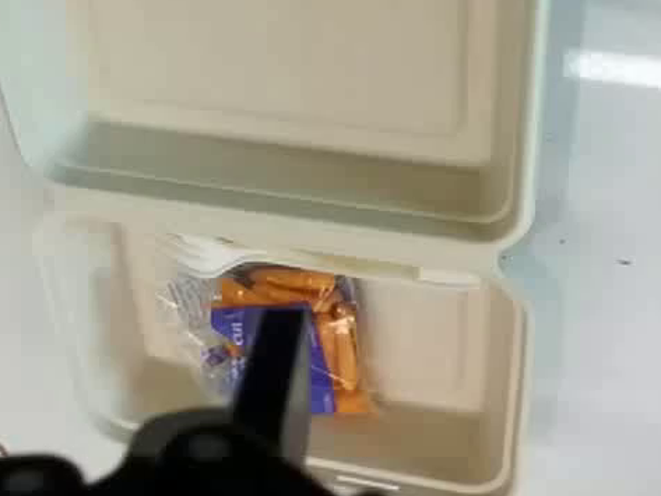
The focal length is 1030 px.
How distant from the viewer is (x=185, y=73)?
1.512 feet

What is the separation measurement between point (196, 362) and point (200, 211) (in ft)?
0.473

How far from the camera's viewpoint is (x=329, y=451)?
56.2 cm

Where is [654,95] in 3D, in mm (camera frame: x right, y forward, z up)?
(128, 399, 60)

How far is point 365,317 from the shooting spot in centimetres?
51.8

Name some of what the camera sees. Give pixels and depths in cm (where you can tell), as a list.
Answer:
- white fork (204, 254)
- lid (281, 27): 43.1 cm

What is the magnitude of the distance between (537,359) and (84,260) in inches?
9.59

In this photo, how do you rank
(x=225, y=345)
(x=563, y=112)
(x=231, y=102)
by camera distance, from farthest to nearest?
1. (x=225, y=345)
2. (x=231, y=102)
3. (x=563, y=112)

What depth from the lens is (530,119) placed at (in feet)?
1.247

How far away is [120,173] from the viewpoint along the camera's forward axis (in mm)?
483

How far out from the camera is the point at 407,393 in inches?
21.32

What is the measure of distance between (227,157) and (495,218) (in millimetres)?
131

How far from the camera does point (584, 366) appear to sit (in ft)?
1.618

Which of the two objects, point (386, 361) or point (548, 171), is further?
point (386, 361)

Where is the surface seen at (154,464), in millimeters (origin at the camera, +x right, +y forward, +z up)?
(-19, 115, -24)

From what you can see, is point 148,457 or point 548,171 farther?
point 548,171

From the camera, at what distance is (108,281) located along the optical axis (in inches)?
22.01

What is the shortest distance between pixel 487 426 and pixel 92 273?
0.226 meters
